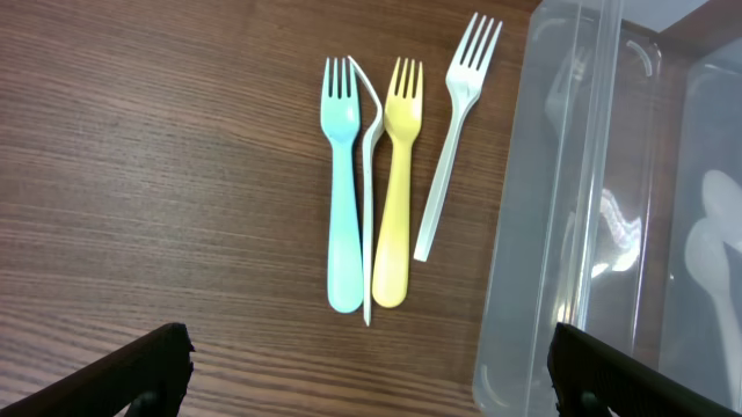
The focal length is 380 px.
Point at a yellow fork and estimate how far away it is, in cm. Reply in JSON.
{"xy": [402, 109], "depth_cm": 24.9}
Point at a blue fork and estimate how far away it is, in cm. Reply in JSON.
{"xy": [341, 109], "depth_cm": 24.0}
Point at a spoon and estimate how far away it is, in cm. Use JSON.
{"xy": [707, 264], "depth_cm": 27.7}
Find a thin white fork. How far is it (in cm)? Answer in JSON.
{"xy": [467, 70], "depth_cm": 26.0}
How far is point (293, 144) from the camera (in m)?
0.24
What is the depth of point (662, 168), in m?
0.28
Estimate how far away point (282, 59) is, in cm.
24.5
